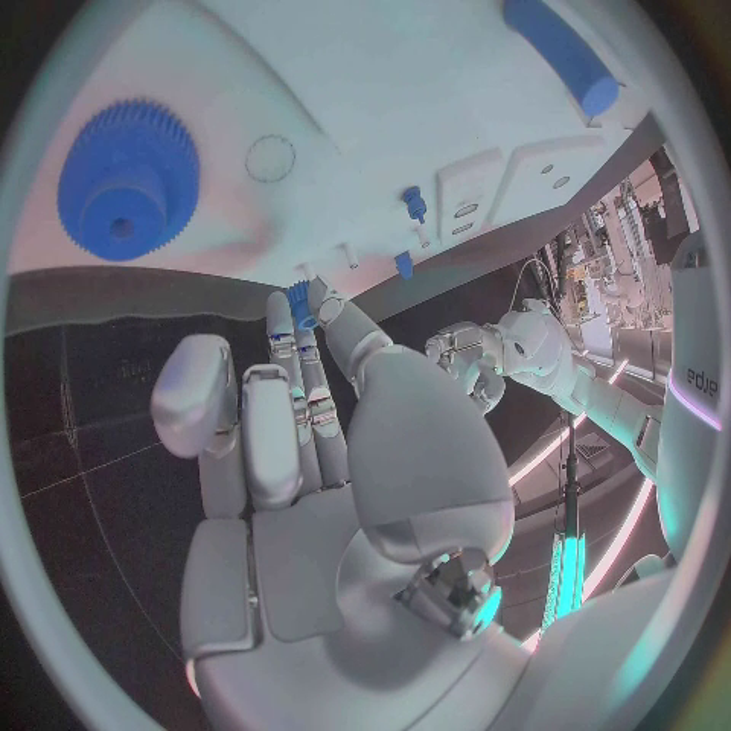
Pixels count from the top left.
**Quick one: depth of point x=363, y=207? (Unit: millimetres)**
About 132 millimetres

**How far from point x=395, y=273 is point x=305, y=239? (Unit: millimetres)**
About 187 millimetres

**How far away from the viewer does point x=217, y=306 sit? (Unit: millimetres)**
About 175 millimetres

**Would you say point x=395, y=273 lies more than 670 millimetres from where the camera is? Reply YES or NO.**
NO

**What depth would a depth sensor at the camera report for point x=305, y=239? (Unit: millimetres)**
About 143 millimetres

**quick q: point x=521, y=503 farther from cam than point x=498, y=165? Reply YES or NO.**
YES

